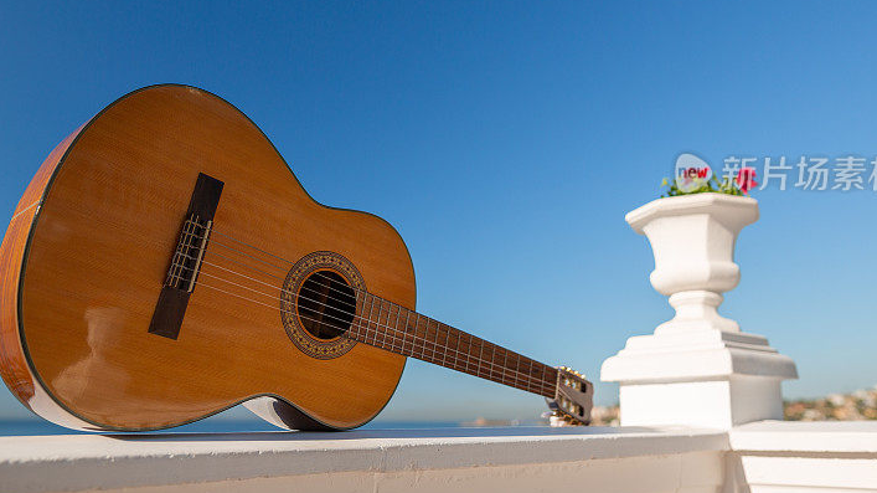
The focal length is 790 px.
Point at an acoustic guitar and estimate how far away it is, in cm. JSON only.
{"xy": [212, 284], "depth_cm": 92.9}
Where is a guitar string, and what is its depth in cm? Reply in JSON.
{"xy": [406, 335], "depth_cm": 116.3}
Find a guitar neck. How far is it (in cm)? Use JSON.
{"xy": [447, 345], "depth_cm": 121.7}
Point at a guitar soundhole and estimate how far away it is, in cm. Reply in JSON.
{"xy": [321, 303], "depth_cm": 106.0}
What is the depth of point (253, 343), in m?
0.964
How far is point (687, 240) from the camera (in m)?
1.591
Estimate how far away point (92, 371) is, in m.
0.815
